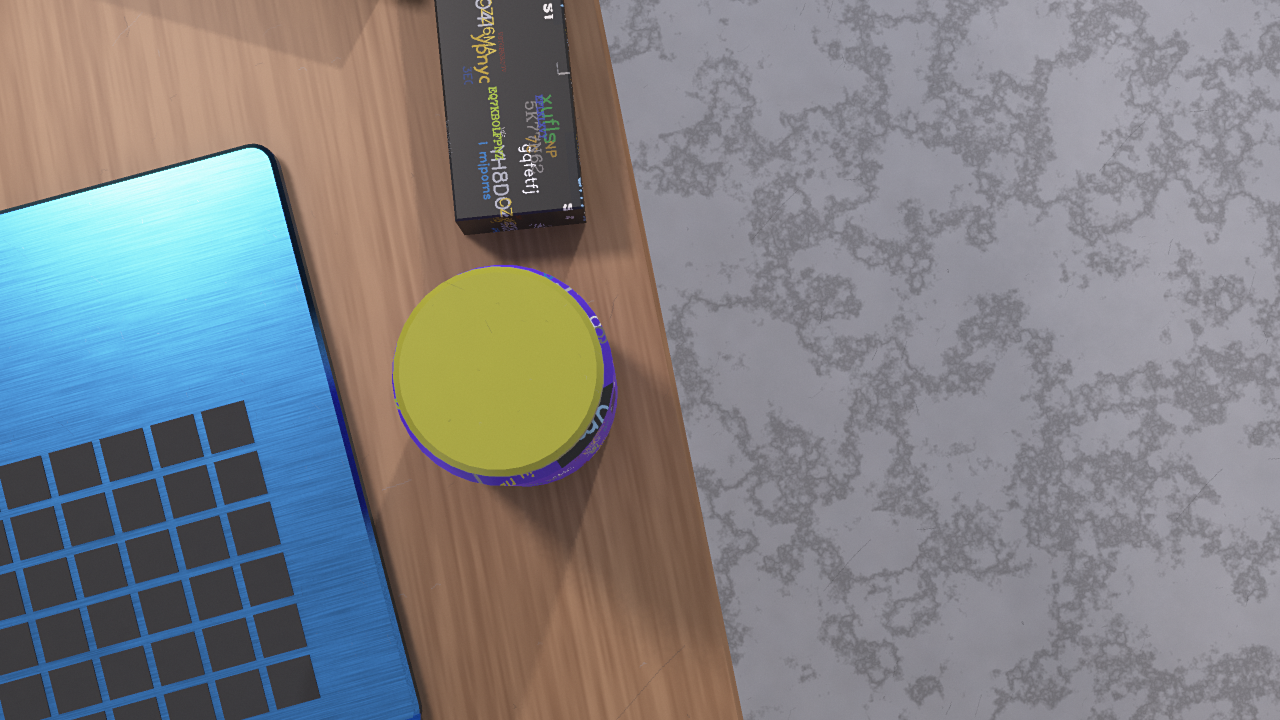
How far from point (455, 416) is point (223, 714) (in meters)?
0.19

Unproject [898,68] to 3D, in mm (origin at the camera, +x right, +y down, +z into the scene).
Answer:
(214, -241, 1516)

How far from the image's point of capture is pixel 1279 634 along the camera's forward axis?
1484 millimetres

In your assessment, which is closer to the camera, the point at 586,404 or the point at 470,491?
the point at 586,404

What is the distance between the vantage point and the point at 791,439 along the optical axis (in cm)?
149.4

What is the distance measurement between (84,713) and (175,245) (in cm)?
17.2

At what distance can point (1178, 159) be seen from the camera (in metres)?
1.51

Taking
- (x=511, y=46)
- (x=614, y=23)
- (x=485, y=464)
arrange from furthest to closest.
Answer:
(x=614, y=23) > (x=511, y=46) > (x=485, y=464)

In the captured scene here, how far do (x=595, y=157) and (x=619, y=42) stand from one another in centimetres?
85.3

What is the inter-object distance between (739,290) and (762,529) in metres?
0.20

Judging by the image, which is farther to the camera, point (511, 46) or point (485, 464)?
point (511, 46)

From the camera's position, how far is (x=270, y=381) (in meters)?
0.67

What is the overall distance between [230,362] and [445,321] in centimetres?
15.4

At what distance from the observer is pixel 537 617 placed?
67.3 cm

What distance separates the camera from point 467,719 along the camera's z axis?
2.201 feet

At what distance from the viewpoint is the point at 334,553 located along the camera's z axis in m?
0.66

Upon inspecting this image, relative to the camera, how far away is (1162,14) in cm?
152.0

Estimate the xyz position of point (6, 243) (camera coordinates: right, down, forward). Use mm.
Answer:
(-232, -43, 671)

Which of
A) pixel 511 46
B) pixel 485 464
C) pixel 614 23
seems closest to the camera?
pixel 485 464

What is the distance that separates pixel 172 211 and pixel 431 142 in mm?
98

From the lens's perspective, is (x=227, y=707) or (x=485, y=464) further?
(x=227, y=707)

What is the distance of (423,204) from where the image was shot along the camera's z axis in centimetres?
68.4

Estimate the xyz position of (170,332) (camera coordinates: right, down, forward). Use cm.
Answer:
(-17.1, -1.0, 66.9)
